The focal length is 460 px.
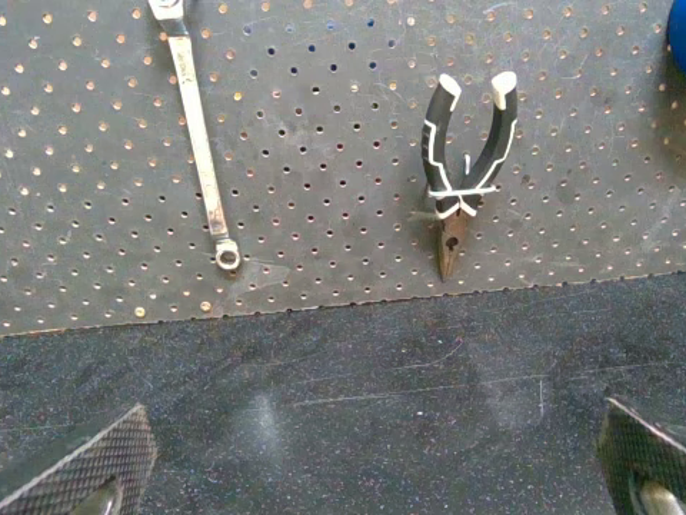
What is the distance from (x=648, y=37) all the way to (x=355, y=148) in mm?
211

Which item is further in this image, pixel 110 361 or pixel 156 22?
pixel 110 361

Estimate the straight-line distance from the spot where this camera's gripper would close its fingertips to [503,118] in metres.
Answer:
0.234

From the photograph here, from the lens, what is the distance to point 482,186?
30.5 cm

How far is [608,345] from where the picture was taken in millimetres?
320

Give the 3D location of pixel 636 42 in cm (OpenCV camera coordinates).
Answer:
(19.9, -14.5, 30.2)

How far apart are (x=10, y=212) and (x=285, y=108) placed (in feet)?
0.692

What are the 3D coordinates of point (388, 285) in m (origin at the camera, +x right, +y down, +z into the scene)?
(0.037, 0.023, 0.378)

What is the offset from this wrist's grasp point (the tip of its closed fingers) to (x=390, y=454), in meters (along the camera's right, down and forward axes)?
(0.023, 0.076, 0.166)

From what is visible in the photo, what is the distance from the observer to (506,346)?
0.327m

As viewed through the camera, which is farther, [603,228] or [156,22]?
[603,228]

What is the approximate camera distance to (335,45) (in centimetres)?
29.6

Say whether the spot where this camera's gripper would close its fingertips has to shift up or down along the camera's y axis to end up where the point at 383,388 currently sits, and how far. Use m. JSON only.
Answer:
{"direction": "down", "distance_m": 0.050}

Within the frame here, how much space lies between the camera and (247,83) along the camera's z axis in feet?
1.001

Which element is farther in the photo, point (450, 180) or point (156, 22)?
point (450, 180)

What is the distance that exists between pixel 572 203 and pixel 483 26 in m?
0.151

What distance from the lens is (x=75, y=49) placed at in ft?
0.961

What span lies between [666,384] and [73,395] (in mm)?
393

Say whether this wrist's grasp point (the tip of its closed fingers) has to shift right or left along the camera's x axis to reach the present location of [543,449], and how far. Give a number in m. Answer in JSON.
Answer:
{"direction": "right", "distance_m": 0.109}

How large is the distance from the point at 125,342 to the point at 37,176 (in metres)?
0.134

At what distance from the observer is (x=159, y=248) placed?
35.5 cm

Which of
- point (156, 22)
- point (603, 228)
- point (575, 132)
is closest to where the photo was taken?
point (156, 22)

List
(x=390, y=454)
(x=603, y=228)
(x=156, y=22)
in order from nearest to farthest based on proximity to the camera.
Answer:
(x=390, y=454) < (x=156, y=22) < (x=603, y=228)

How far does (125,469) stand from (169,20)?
0.858 ft

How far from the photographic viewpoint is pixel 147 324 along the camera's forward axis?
0.384 meters

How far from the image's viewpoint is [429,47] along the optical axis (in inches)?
11.79

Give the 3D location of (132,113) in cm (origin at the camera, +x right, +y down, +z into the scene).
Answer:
(-13.9, -9.5, 31.1)
